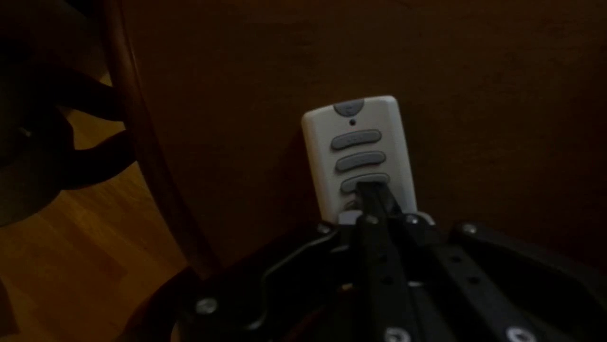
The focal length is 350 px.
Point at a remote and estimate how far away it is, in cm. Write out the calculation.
Position in the image: (358, 150)
Edges: (310, 169), (407, 151)
Apparent size = sqrt((407 - 310)^2 + (169 - 151)^2) = 99 px
Actual size: about 5.0 cm
Depth = focal length * actual size / apparent size = 350 * 5.0 / 99 = 17.7 cm
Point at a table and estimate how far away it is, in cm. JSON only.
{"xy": [237, 118], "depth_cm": 19.5}
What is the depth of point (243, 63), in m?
0.192
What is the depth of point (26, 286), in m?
0.977
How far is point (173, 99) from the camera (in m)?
0.194
